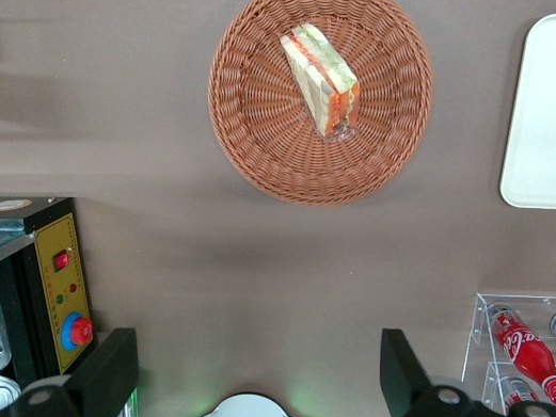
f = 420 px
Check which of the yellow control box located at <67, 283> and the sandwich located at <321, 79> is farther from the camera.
yellow control box
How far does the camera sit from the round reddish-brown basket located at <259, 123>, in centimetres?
59.7
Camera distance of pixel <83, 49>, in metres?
0.605
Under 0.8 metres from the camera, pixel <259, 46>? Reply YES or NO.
YES
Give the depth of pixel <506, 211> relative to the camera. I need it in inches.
24.2
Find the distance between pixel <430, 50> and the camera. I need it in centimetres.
56.1
